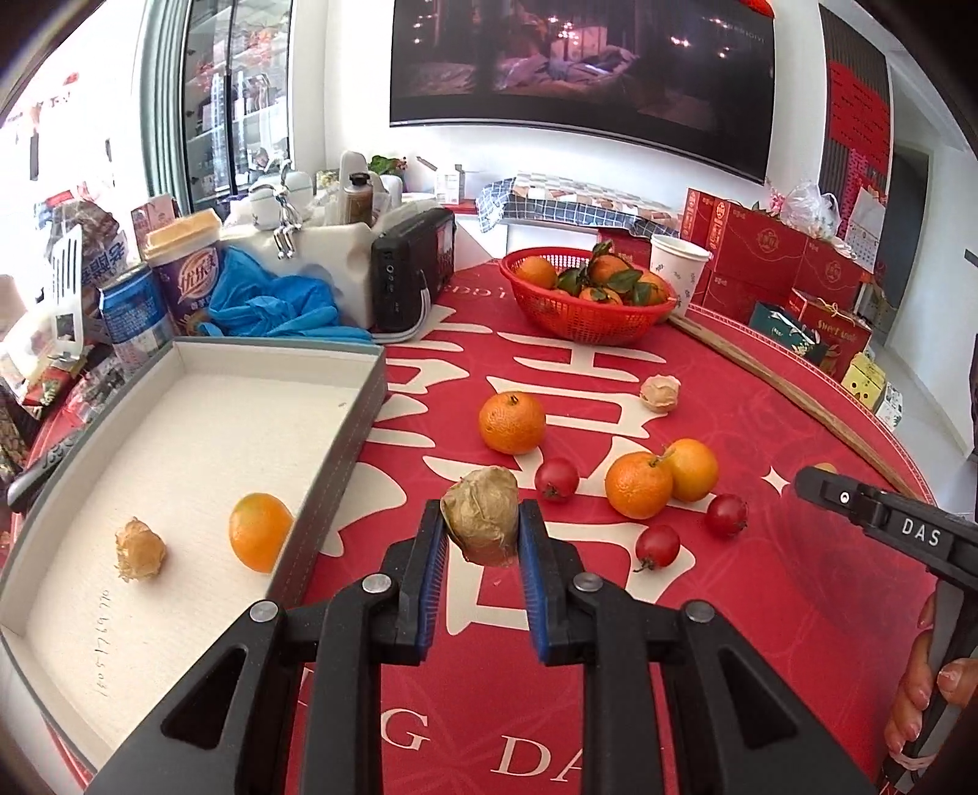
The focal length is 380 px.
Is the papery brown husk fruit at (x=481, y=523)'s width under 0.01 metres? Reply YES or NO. NO
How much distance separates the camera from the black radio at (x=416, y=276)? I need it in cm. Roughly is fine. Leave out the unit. 28
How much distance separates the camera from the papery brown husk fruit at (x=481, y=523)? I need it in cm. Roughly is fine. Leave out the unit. 11
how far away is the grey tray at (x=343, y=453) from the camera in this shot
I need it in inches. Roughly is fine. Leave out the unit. 7
